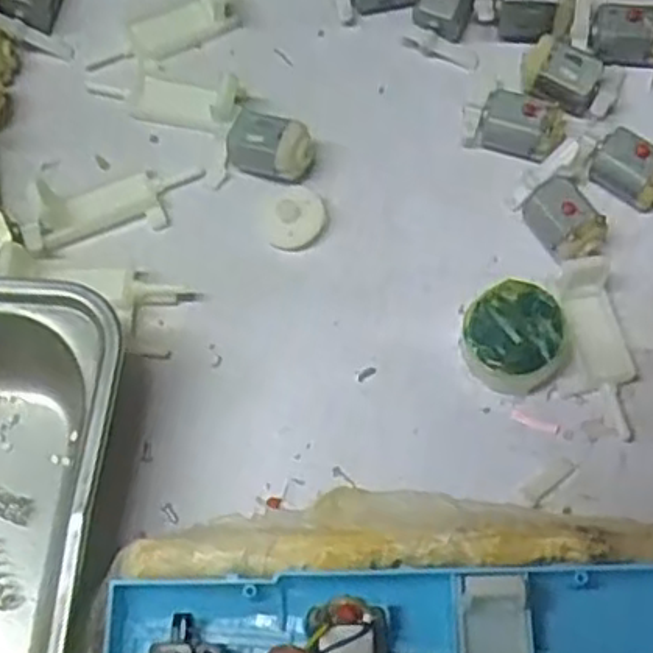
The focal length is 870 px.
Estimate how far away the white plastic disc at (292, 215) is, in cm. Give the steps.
Endpoints: (295, 186), (295, 252)
Real size ≈ 2.3 cm
Size in the image = 252 - 186 = 66 px
Depth = focal length * real size / size in the image = 870 * 2.3 / 66 = 30.3 cm
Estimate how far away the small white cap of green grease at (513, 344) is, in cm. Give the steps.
Endpoints: (513, 278), (513, 395)
Real size ≈ 3.8 cm
Size in the image = 395 - 278 = 117 px
Depth = focal length * real size / size in the image = 870 * 3.8 / 117 = 28.3 cm
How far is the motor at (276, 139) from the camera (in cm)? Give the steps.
Endpoints: (226, 135), (314, 162)
Real size ≈ 3.2 cm
Size in the image = sqrt((314 - 226)^2 + (162 - 135)^2) = 92 px
Depth = focal length * real size / size in the image = 870 * 3.2 / 92 = 30.3 cm
